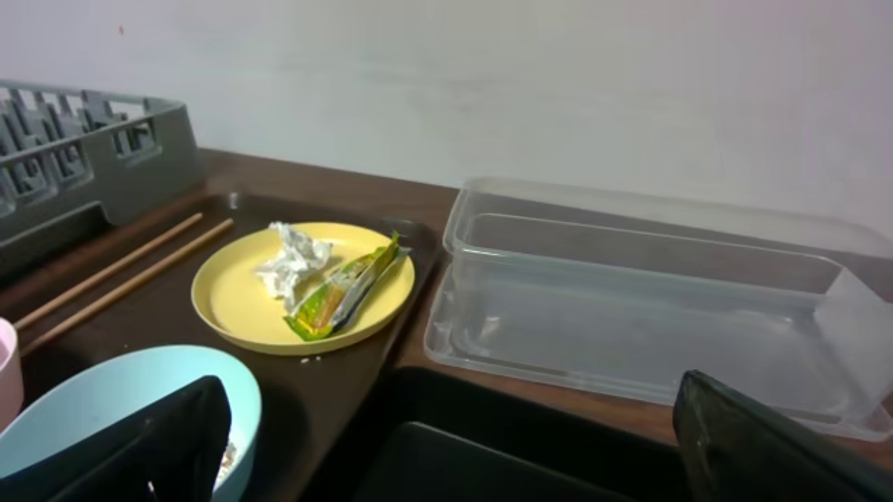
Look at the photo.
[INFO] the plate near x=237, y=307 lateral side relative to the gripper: left
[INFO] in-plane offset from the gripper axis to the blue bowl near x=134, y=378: left by 18 centimeters, down by 10 centimeters
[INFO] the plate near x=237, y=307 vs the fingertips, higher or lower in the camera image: higher
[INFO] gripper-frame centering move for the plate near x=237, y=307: left by 17 centimeters, down by 13 centimeters
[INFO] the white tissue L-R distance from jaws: left by 12 centimeters
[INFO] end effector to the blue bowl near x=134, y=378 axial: 13 centimeters
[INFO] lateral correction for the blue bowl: left by 18 centimeters
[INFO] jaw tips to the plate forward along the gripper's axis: 25 centimeters
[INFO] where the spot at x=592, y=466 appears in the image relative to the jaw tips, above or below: below
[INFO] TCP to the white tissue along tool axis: 29 centimeters
